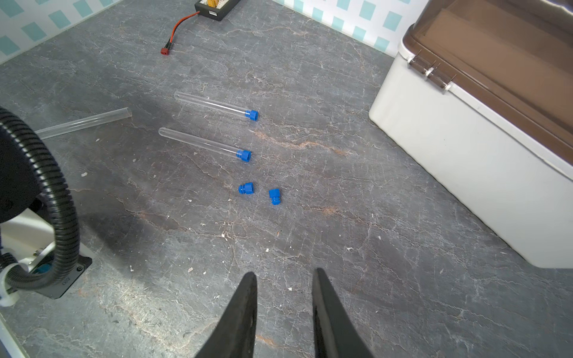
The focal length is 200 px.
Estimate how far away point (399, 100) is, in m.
0.303
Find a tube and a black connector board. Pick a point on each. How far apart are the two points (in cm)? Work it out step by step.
Tube: pixel (195, 140), depth ≈ 34.2 cm
Black connector board: pixel (207, 12), depth ≈ 48.3 cm
Difference in the image plane ≈ 31.1 cm
Depth difference = 48.3 - 34.2 = 14.1 cm
Straight-line distance = sqrt(difference in the image plane^2 + depth difference^2) = sqrt(31.1^2 + 14.1^2) = 34.1 cm
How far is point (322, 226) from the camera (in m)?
0.291
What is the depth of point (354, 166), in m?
0.335
